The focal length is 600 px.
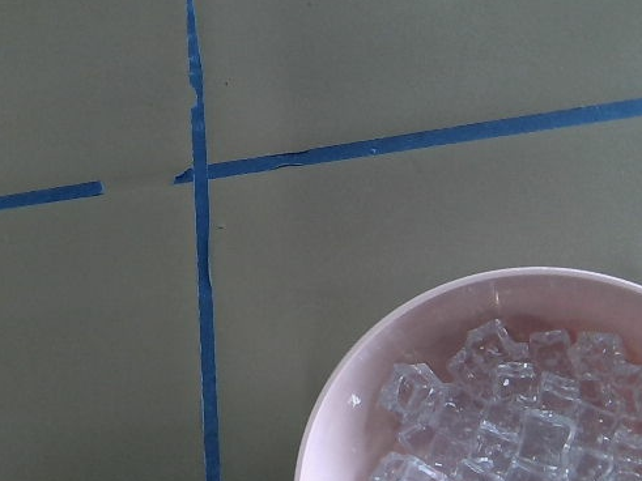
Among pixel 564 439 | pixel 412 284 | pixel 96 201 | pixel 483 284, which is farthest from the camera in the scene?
pixel 96 201

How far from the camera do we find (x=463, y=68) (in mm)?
372

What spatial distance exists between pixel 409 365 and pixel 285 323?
9.1 centimetres

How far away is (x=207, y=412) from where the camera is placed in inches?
14.68

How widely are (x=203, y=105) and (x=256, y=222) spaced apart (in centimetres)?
9.0

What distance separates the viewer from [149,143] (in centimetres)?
41.1

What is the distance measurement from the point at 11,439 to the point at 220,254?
19.2 cm

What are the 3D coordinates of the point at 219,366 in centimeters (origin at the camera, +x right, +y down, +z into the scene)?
(-6.4, 7.9, 37.6)

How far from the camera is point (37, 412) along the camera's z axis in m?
0.398

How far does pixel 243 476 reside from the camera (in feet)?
1.186

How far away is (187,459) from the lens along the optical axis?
371 mm

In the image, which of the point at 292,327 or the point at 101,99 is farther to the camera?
the point at 101,99

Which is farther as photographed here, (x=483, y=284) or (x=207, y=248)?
(x=207, y=248)

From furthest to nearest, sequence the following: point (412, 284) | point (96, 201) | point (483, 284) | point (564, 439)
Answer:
point (96, 201)
point (412, 284)
point (564, 439)
point (483, 284)

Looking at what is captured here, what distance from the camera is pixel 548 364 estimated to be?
0.985 ft

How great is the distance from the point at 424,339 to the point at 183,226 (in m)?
0.182

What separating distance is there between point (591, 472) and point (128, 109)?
354mm

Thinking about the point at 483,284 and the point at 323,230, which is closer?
the point at 483,284

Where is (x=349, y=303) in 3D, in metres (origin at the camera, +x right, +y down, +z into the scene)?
(0.017, 0.038, 0.365)

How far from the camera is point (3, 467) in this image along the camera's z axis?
39.7 cm

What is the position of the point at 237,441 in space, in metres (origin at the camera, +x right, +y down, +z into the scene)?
(-0.051, 0.123, 0.366)

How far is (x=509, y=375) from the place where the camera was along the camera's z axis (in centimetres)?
30.2

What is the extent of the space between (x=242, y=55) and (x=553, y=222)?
8.83 inches
